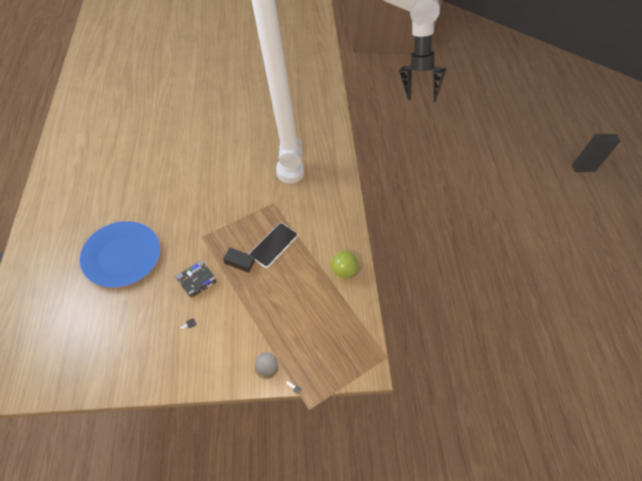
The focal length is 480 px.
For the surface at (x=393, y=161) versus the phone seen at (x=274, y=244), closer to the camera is the phone seen at (x=274, y=244).
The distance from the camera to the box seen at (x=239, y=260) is 1.4 m.
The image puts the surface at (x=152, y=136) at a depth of 1.7 m.
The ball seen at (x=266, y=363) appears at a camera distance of 1.2 m.
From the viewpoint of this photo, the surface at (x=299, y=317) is 1.4 m away.
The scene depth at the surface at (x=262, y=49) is 1.2 m.
